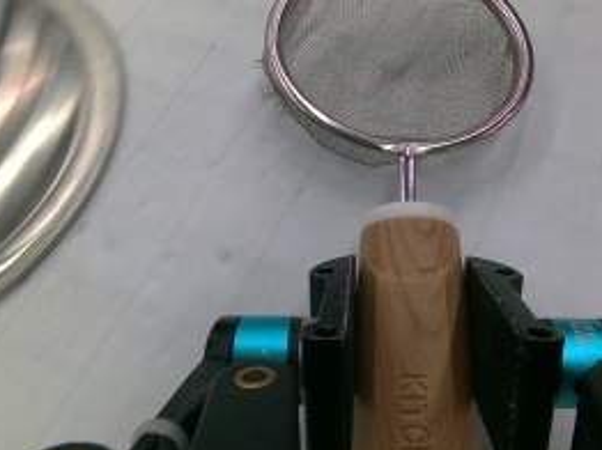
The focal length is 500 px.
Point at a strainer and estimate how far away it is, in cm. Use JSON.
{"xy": [398, 79], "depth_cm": 13.4}
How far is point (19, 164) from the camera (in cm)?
13.1
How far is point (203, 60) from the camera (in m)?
0.152
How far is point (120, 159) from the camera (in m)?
0.136
